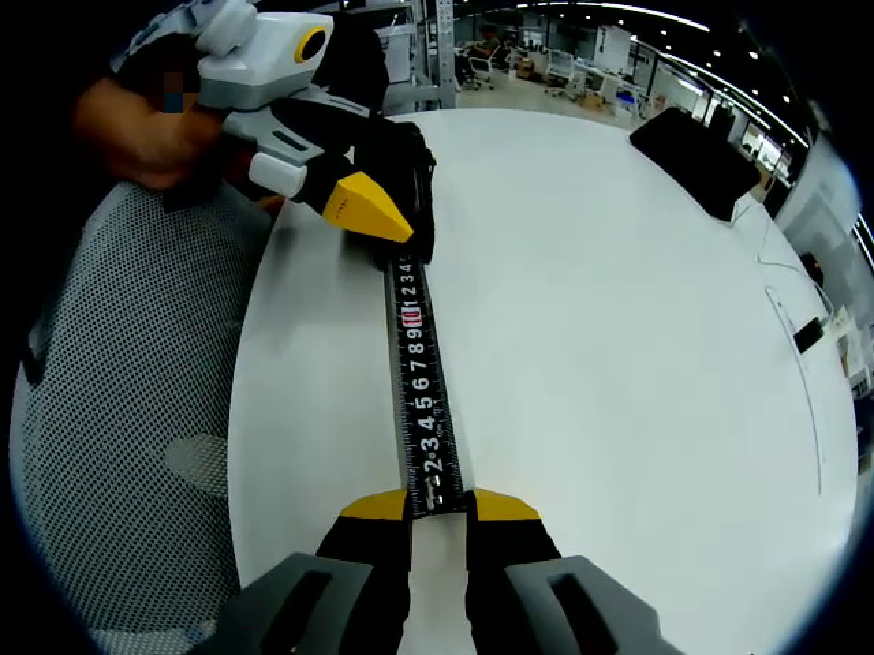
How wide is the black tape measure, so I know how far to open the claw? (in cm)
Close to 2.2 cm.
